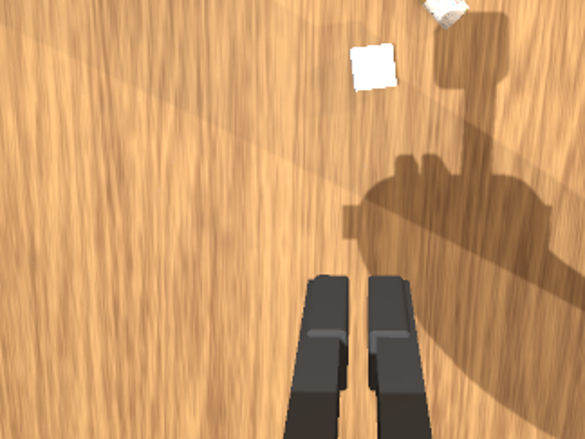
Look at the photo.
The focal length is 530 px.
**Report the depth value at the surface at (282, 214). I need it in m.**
Roughly 0.470 m

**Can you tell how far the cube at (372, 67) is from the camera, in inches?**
Roughly 15.7 in

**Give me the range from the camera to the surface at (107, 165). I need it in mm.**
Roughly 471 mm

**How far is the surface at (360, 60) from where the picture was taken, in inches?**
Roughly 15.7 in

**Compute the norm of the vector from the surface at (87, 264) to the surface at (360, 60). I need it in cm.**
Roughly 30.1 cm

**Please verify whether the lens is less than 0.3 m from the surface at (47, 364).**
Nope

